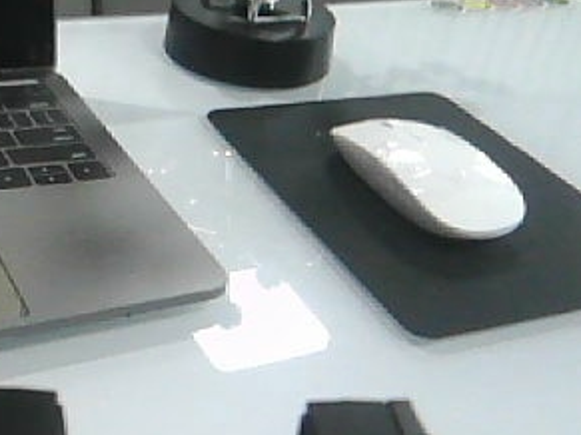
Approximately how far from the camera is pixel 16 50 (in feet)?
1.708

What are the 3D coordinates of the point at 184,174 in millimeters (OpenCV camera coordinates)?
(-52, -21, 482)

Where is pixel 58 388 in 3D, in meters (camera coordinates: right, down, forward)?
(-0.081, 0.060, 0.336)

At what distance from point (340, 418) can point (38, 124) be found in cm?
39.8

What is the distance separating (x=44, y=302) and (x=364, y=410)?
0.270 metres

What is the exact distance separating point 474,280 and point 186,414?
0.534ft

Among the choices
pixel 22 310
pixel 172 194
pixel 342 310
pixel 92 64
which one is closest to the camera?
pixel 22 310

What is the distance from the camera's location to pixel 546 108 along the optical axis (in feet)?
2.097

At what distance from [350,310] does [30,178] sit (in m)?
0.154

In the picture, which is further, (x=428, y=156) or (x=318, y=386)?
(x=428, y=156)

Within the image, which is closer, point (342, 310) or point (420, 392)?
point (420, 392)

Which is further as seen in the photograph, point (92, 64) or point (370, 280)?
point (92, 64)

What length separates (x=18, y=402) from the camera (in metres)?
0.109

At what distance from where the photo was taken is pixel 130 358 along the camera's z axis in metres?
0.356

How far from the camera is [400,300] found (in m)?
0.419

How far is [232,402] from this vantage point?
347 mm

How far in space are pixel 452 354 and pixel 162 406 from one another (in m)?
0.123

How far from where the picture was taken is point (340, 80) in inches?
24.60

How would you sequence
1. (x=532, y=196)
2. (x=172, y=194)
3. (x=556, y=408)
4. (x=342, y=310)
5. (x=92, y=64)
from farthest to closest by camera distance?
(x=92, y=64) → (x=532, y=196) → (x=172, y=194) → (x=342, y=310) → (x=556, y=408)

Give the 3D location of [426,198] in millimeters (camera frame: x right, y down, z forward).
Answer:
(62, -9, 459)

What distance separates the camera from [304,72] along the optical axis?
60.0 cm

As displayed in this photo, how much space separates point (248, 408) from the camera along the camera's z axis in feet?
1.134

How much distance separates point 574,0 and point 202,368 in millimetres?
605
